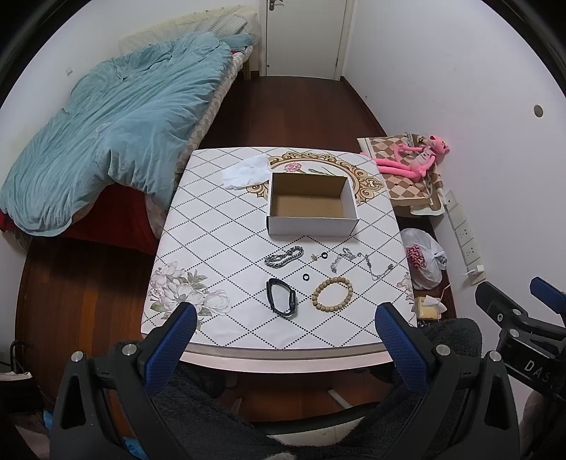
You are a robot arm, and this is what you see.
Given point (254, 376) and point (265, 130), return the one farther from the camera.

point (265, 130)

Say which is more distant from the camera: point (335, 100) or point (338, 247).

point (335, 100)

How far into the scene is point (289, 270), counting from the camera?

42.5 cm

Point (235, 133) is how far from the camera?

133.0 cm

What depth would a depth sensor at the camera report for point (238, 327)?

36.6 cm

Measure point (238, 327) to point (338, 247), straight line.

26.0 cm

